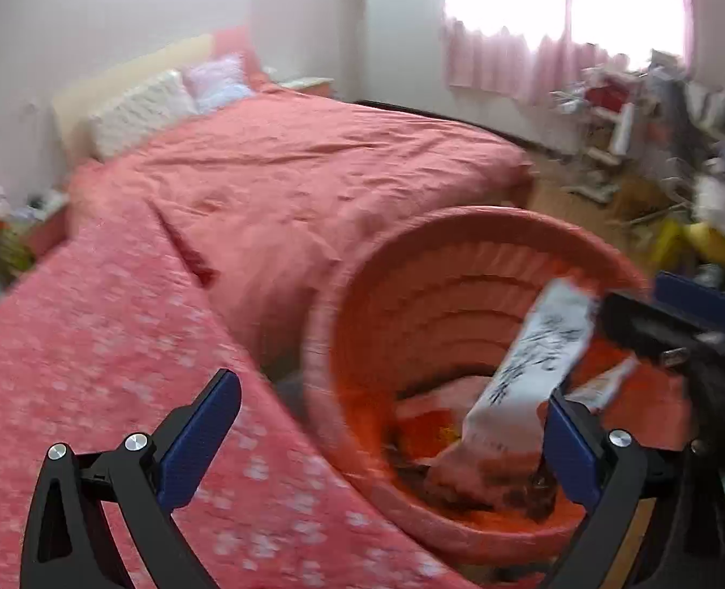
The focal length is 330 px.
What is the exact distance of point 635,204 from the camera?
47.38 inches

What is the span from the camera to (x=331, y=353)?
205mm

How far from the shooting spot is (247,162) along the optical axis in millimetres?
1040

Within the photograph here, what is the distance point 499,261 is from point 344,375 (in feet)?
0.62

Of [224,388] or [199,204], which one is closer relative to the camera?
[224,388]

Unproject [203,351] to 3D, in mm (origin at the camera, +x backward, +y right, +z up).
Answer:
(-189, -100, -36)

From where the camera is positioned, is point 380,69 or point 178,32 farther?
point 380,69

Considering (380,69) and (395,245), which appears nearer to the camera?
(395,245)

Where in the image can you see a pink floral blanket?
(85, 356)

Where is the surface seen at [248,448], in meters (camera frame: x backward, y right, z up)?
(-0.146, -0.057, -0.077)

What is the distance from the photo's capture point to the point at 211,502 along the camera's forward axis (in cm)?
12.5

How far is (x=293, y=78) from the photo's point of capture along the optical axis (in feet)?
7.40

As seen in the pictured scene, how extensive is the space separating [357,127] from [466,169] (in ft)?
1.69

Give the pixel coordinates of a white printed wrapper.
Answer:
(532,356)

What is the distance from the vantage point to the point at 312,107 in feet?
4.73

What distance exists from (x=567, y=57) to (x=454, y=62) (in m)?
0.88

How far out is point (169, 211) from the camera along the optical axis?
0.83 meters

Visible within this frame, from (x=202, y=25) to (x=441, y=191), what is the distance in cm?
217.5

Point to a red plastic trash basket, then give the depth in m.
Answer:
(327, 313), 0.216 m

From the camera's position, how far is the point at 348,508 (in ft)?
0.41
